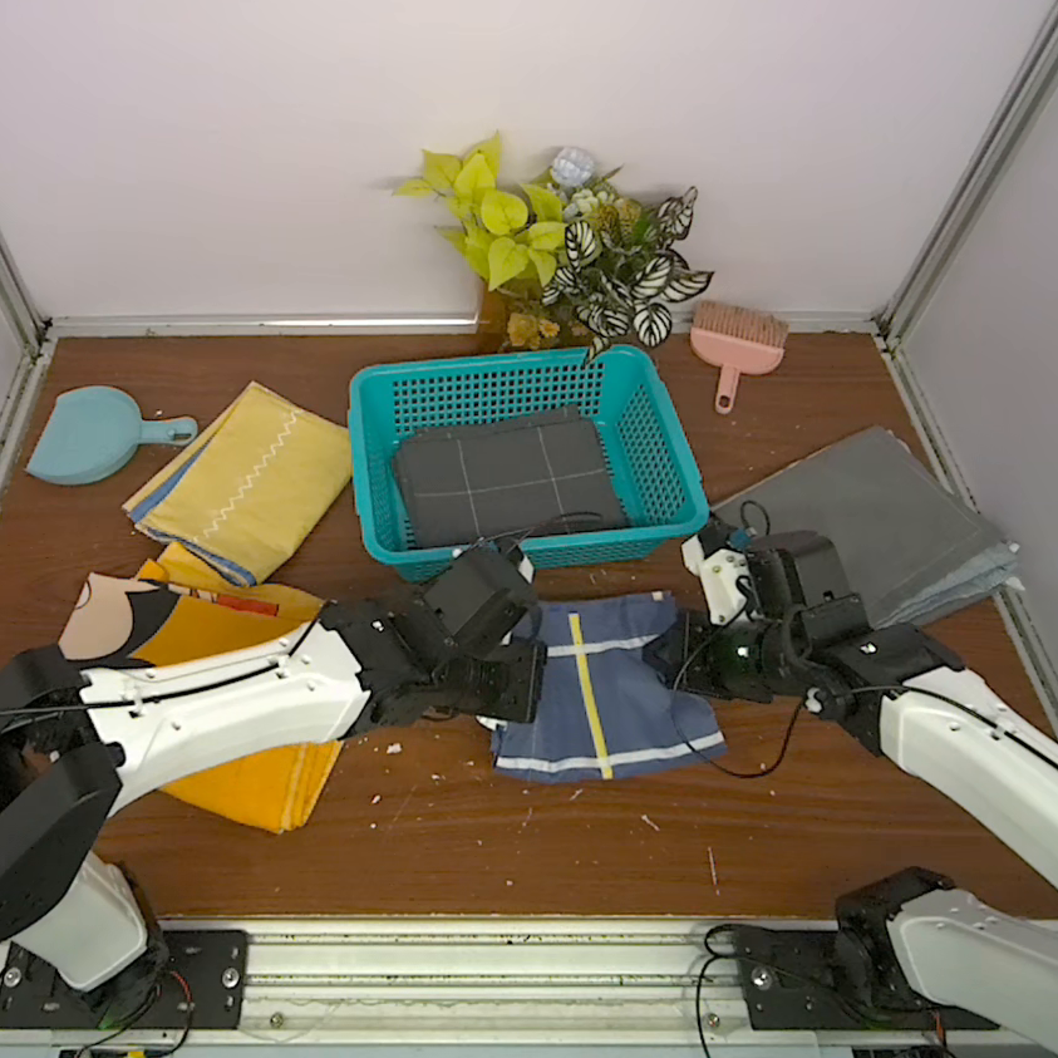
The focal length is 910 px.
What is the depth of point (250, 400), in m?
1.133
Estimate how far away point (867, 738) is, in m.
0.597
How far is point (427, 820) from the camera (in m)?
0.834
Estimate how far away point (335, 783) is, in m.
0.853
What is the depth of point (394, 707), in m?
0.595
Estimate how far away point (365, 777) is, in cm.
85.9
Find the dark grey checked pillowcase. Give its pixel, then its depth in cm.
(541, 472), 106.2 cm
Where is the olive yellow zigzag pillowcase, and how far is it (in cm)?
(239, 495), 105.1 cm
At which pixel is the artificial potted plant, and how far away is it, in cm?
(545, 286), 92.6 cm
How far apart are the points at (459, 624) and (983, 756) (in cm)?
32.0
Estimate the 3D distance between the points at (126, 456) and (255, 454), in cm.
15.2
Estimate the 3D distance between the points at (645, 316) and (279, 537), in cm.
46.2
